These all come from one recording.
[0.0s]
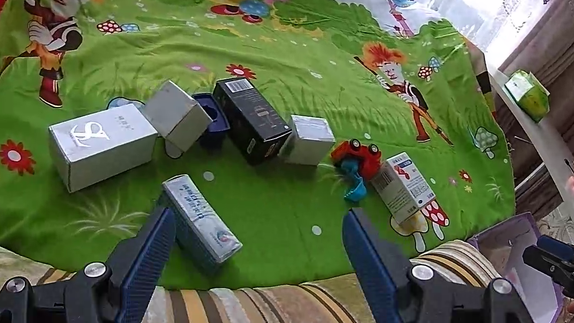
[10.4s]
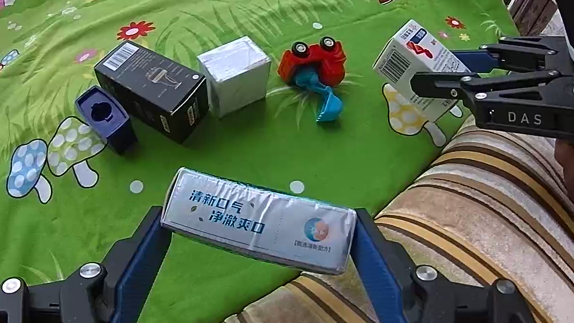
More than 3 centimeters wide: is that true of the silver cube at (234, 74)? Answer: Yes.
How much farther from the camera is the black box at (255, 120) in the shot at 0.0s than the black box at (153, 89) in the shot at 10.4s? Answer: 8.7 centimeters.
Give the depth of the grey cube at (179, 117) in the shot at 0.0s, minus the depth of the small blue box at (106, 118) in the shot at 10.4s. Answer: 3.7 centimeters.
